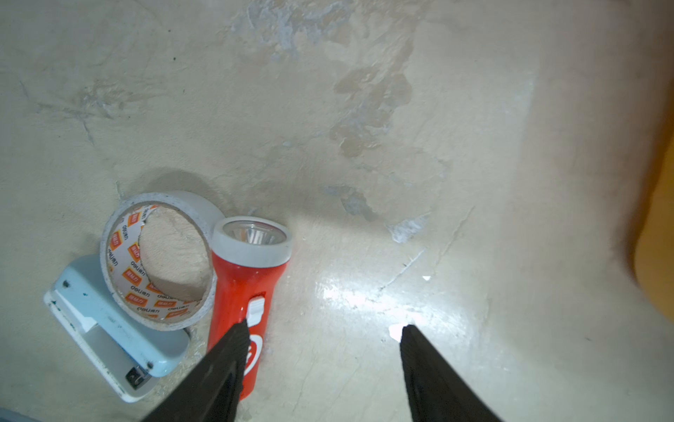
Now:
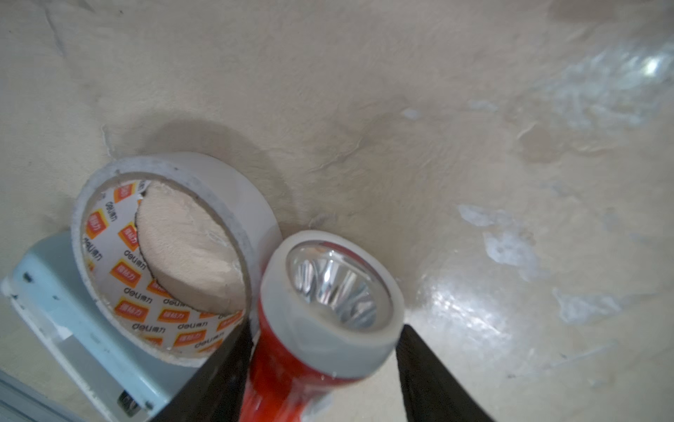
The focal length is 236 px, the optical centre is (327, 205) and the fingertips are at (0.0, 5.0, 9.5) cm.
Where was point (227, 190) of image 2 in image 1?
[195, 204]
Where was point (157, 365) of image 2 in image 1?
[154, 334]
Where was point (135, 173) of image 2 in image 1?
[143, 202]
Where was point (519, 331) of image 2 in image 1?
[376, 255]
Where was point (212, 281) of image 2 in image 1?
[191, 271]
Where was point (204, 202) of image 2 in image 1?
[182, 212]
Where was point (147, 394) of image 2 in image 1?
[148, 355]
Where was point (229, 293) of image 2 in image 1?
[202, 277]
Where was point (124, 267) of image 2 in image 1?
[130, 272]
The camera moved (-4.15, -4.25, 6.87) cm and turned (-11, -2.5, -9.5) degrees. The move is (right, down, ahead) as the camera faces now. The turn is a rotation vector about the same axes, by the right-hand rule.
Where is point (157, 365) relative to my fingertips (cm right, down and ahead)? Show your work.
In image 1: (154, 334)
Lens distortion: small
Corrected for the turn = (154, 334) rotated by (11, 2.5, 9.5) degrees = (167, 252)
Shift in y = 252 - 365 = -113 px
Pixels from centre = 252 - 205 = 47 px
Depth = (focal length * move down - pixels from centre * move ahead) / shift = (236 * (-4.25) - 47 * 6.87) / (-113) = (-1003 - 322.89) / (-113) = -1325.89 / (-113) = 11.7 cm
Right of the camera ≈ -8.4 cm
Down from the camera ≈ 7.5 cm
From the fingertips = (right, down, depth) - fingertips = (-8.4, 7.5, 11.7) - (0.0, 5.0, 9.5) = (-8.4, 2.5, 2.2) cm
Would the fingertips close on that exact spot? no
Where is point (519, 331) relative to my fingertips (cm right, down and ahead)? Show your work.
In image 1: (376, 255)
Lens distortion: small
Corrected for the turn = (376, 255) rotated by (11, 2.5, 9.5) degrees = (380, 217)
Shift in x = 380 - 519 = -139 px
Pixels from centre = 380 - 327 = 53 px
Depth = (focal length * move right - pixels from centre * move ahead) / shift = (236 * (-4.15) - 53 * 6.87) / (-139) = (-979.4 - 364.11) / (-139) = -1343.51 / (-139) = 9.7 cm
Right of the camera ≈ 7.9 cm
Down from the camera ≈ 4.9 cm
From the fingertips = (right, down, depth) - fingertips = (7.9, 4.9, 9.7) - (0.0, 5.0, 9.5) = (7.9, -0.1, 0.2) cm
Would the fingertips close on that exact spot? no
